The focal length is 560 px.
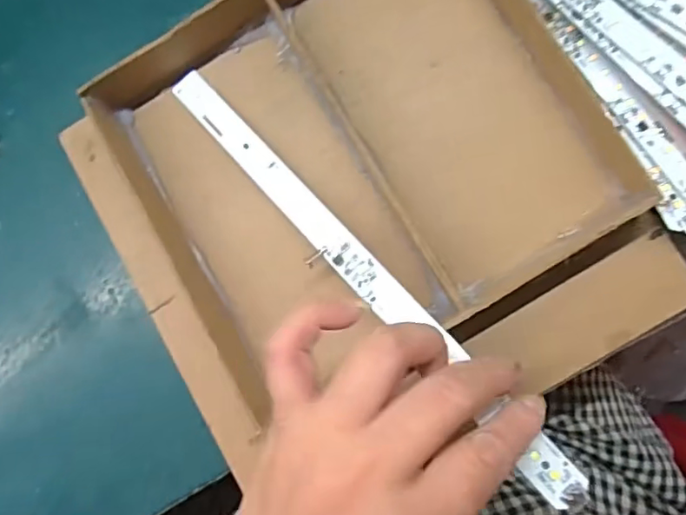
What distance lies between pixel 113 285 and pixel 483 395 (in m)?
0.22

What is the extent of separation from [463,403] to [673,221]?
0.15 meters

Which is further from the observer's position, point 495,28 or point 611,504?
point 611,504

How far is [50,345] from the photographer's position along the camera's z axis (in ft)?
1.07

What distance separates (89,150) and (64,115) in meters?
0.03

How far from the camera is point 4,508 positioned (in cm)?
32.4

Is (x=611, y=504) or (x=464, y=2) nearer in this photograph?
(x=464, y=2)

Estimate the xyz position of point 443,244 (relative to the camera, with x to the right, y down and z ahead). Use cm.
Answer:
(5.4, -0.7, 29.6)

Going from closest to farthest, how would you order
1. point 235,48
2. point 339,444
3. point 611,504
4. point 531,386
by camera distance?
point 339,444
point 531,386
point 235,48
point 611,504

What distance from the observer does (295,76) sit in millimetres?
308

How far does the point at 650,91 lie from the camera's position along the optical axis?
0.868ft

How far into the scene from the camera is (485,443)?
0.20 meters

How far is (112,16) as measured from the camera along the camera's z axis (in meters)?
0.33

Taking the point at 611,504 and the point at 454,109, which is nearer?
the point at 454,109

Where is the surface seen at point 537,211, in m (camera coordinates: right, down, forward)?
(0.102, -0.024, 0.289)

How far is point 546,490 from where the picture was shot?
0.753 ft

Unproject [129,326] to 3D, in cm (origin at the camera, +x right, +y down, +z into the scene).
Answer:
(-11.9, 3.8, 32.0)

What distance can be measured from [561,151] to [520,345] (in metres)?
0.10

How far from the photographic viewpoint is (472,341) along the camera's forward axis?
0.28 metres

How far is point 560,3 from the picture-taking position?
0.28 meters

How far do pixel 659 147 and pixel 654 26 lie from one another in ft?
0.20

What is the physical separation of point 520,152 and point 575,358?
0.359 ft

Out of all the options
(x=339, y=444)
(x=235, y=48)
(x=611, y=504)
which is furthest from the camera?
(x=611, y=504)
